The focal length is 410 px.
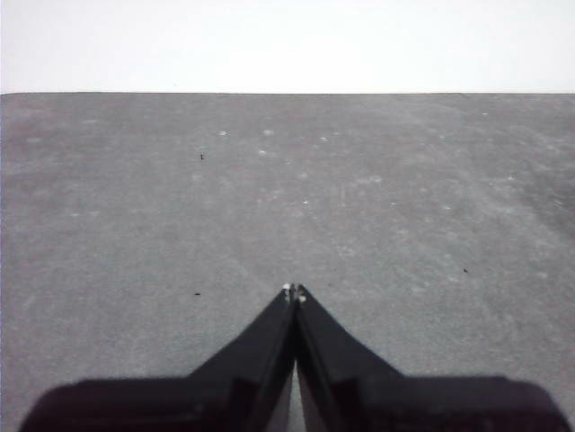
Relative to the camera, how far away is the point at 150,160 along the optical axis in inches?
19.52

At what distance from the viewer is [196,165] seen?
494mm

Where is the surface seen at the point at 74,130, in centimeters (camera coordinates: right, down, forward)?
(-30.2, -11.9, 56.4)

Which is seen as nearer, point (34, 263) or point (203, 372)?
point (203, 372)

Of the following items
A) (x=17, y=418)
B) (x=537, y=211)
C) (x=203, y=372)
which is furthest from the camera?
(x=537, y=211)

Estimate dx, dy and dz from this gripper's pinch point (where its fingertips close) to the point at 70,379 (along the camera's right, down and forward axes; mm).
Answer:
(-132, 69, 109)

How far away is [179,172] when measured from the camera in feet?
1.557

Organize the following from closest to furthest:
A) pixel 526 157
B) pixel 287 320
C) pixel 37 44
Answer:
pixel 287 320 → pixel 526 157 → pixel 37 44

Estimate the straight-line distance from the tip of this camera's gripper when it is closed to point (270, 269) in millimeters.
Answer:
205

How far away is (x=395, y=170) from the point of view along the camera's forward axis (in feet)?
1.681

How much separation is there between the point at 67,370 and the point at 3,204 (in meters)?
0.233

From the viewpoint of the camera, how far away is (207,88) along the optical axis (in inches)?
29.26

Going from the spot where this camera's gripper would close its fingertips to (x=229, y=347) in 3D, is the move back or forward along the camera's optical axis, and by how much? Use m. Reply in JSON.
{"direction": "back", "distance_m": 0.042}

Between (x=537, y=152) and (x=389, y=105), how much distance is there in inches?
10.25

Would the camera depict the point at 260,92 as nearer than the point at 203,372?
No

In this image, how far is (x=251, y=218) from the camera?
1.314ft

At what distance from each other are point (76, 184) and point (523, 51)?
0.841 metres

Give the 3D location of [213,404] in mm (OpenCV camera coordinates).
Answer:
(-10, 24, 53)

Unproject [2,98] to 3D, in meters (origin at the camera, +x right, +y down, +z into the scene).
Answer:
(-0.472, -0.191, 0.661)

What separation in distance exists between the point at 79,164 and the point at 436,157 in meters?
0.450

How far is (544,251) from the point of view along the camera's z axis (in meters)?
0.380

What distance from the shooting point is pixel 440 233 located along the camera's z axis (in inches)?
15.58

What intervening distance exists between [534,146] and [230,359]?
0.659m

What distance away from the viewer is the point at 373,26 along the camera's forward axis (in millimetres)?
741

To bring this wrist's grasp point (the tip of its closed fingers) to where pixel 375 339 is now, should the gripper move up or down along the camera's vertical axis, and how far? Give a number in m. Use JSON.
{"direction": "down", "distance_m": 0.057}

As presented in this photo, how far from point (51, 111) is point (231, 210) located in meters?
0.401
